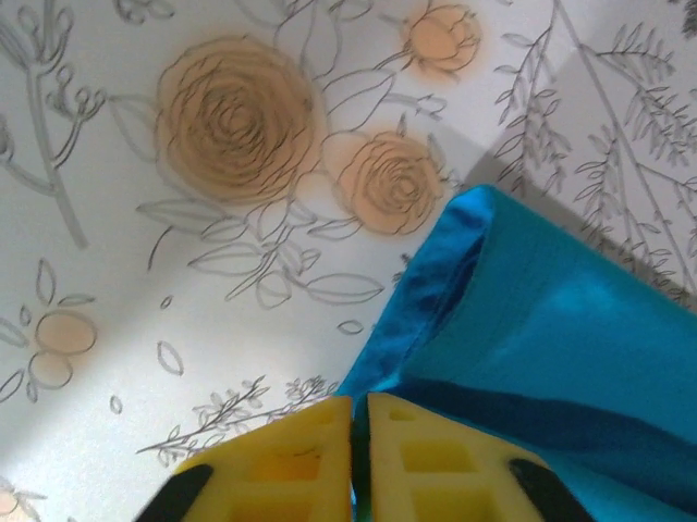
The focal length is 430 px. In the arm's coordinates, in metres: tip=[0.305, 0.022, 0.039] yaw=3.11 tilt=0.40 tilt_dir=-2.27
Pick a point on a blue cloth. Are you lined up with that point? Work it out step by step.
Blue cloth: at (512, 332)
Where the gripper would land: (336, 372)
Error right in the picture ≈ 0.047 m
Error up in the picture ≈ 0.011 m
Picture right, in the arm's axes = (cos(yaw), sin(yaw)) = (cos(3.11), sin(3.11)) = (-1.000, 0.032)
Picture up, in the arm's axes = (-sin(yaw), cos(yaw)) = (-0.032, -1.000)
Move = error right · picture right + error up · picture up = 0.047 · (-1.000, 0.032) + 0.011 · (-0.032, -1.000) = (-0.047, -0.009) m
Target = tip + move = (0.305, 0.022) + (-0.047, -0.009) = (0.258, 0.013) m
Distance to move = √((-0.047)² + (-0.009)²) = 0.048 m
Lined up (within 0.02 m)? 0.048 ≥ 0.02, so no
